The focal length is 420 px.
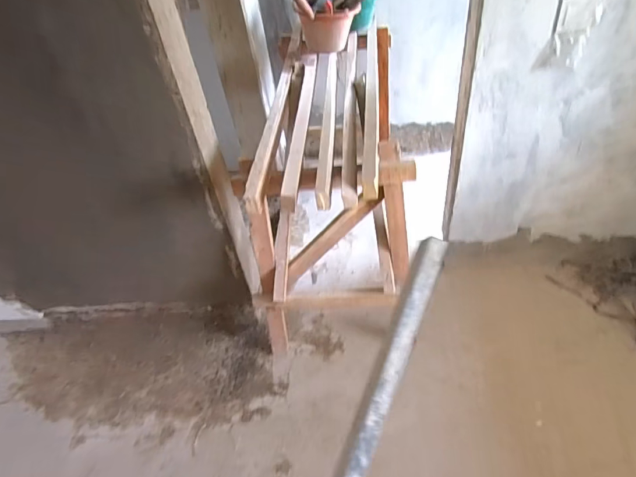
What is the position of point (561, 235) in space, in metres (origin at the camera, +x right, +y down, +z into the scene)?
(0.947, -0.015, 1.577)

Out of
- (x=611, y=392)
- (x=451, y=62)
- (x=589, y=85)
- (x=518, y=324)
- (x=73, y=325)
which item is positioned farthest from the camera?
(x=451, y=62)

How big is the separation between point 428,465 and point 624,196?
1.134 meters

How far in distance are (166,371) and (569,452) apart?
1.417 meters

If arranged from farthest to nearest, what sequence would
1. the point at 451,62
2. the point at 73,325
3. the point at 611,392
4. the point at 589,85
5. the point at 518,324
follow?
the point at 451,62 > the point at 73,325 > the point at 518,324 > the point at 611,392 > the point at 589,85

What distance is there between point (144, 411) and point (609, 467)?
1530 mm

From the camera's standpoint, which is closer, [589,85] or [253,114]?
[589,85]

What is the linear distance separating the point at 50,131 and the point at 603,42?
61.86 inches

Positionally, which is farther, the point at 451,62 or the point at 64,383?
the point at 451,62

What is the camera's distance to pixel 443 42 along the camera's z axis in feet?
6.330

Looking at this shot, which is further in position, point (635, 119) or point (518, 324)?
point (518, 324)

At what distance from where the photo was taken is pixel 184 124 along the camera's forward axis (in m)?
1.113

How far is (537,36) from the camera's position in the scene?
109.9cm

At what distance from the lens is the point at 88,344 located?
5.538ft

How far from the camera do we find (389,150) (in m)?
1.149

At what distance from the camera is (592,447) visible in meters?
1.286

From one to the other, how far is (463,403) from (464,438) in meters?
0.120

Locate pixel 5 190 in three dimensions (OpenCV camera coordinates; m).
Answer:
(-0.998, -0.156, 1.368)

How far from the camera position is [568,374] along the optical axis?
1.398 meters

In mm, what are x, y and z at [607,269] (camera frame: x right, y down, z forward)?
(1163, 122, 1622)

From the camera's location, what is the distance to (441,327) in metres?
1.531

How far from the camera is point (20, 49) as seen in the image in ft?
3.366

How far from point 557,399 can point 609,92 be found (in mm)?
983
